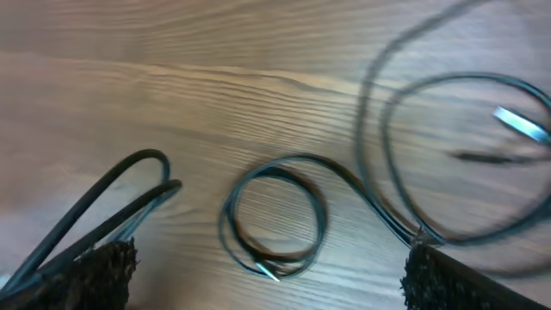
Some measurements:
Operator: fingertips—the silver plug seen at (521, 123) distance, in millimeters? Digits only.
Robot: 214
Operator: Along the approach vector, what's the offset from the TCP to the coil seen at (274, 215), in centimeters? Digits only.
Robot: 16.6
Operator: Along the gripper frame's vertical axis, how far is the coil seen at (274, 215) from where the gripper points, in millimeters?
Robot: 109 down
